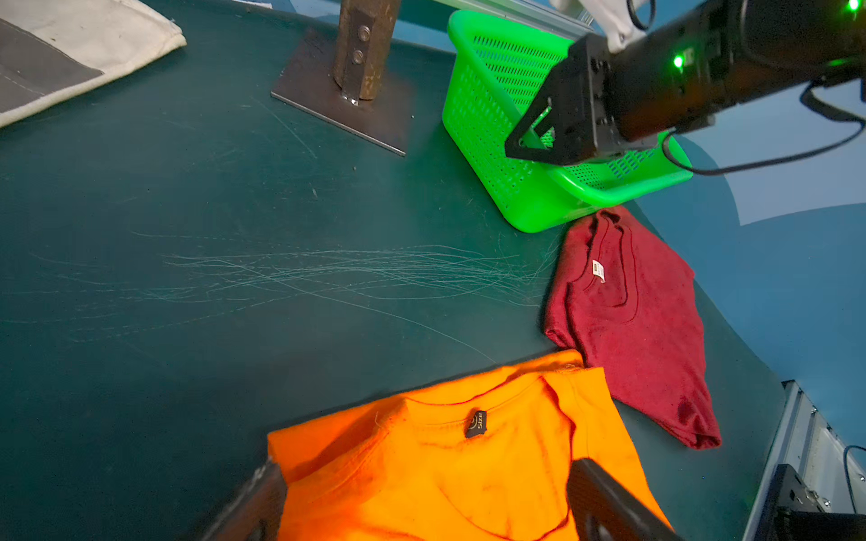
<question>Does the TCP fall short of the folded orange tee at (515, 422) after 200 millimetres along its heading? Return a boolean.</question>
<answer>False</answer>
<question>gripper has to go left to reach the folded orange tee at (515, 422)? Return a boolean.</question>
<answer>False</answer>
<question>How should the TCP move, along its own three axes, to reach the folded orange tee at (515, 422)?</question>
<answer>67 millimetres to the right, then 105 millimetres down, then 101 millimetres forward</answer>
